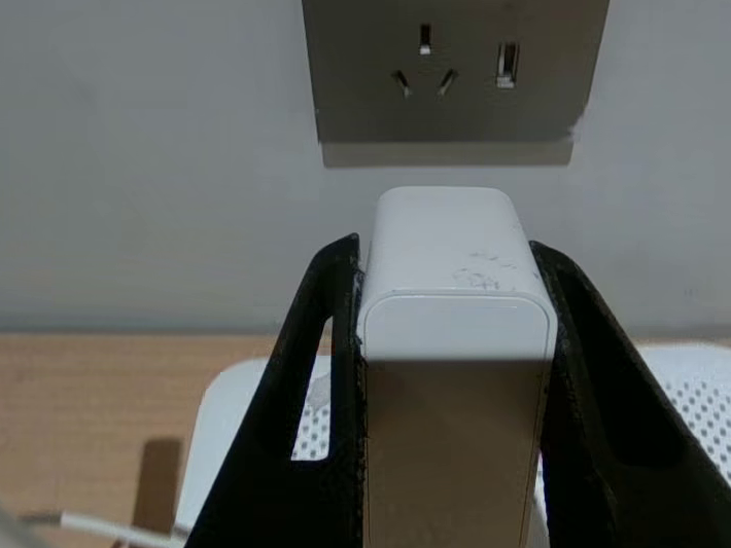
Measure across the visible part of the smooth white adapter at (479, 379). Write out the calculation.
Actual size ≈ 2.4 cm
Endpoints: (367, 365), (543, 388)
Apparent size = sqrt((543 - 367)^2 + (388 - 365)^2) = 177 px
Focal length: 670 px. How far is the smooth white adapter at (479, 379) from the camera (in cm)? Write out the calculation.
Distance = focal length * actual size / apparent size = 670 * 2.4 / 177 = 9.1 cm
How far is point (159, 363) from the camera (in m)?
0.268
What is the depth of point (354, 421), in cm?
8.6
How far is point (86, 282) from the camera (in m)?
0.249
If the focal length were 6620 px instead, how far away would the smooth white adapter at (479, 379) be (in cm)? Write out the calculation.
Distance = focal length * actual size / apparent size = 6620 * 2.4 / 177 = 89.8 cm
